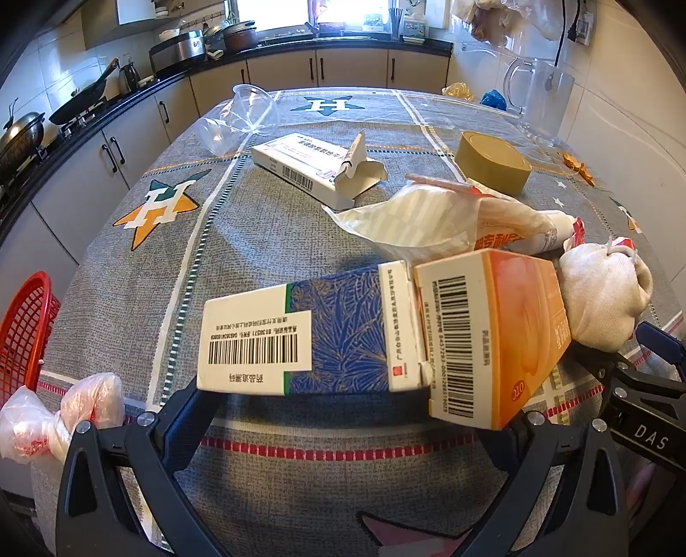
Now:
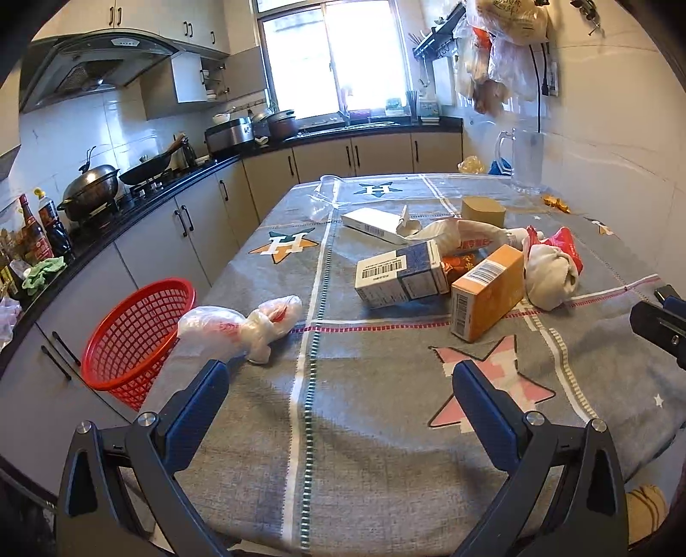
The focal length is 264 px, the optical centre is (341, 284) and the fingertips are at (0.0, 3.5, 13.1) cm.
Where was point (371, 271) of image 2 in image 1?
[226, 348]
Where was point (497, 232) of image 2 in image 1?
[537, 225]
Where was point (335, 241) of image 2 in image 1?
[228, 199]
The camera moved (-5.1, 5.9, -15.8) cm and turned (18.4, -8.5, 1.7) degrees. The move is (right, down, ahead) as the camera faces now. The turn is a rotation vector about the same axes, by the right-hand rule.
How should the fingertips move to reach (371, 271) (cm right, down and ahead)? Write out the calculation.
Match in image 1: (226, 348)
Lens distortion: small
With the camera's turn undone = (226, 348) rotated by (-18.4, 8.5, -1.7) degrees = (261, 446)
Disparity in y = 446 − 271 = 175 px
Pixels from centre = 446 − 284 = 162 px
Depth = (focal length × move down − pixels from centre × move ahead) / disparity = (264 × 5.9 − 162 × (-15.8)) / 175 = (1557.6 − (-2559.6)) / 175 = 4117.2 / 175 = 23.5 cm
Right of the camera = (x − centre x) × depth / focal length = (371 − 341) × 23.5 / 264 = 2.7 cm
Down from the camera = (y − centre y) × depth / focal length = (271 − 284) × 23.5 / 264 = -1.2 cm
From the fingertips = (right, down, depth) − fingertips = (2.7, -1.2, 23.5) − (0.0, 3.5, 13.1) = (2.7, -4.7, 10.4) cm
Between the fingers? no
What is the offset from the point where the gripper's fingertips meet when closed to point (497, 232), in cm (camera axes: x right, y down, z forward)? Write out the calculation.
Match in image 1: (537, 225)
Lens distortion: noticeable, but triangulation still works here
With the camera's turn undone = (537, 225) rotated by (-18.4, 8.5, -1.7) degrees = (599, 302)
Disparity in x = 599 − 497 = 102 px
Pixels from centre = 599 − 341 = 258 px
Depth = (focal length × move right − pixels from centre × move ahead) / disparity = (264 × (-5.1) − 258 × (-15.8)) / 102 = (-1346.4 − (-4076.4)) / 102 = 2730 / 102 = 26.8 cm
Right of the camera ≈ 18.4 cm
Down from the camera ≈ -6.2 cm
From the fingertips = (right, down, depth) − fingertips = (18.4, -6.2, 26.8) − (0.0, 3.5, 13.1) = (18.4, -9.7, 13.7) cm
Between the fingers? no
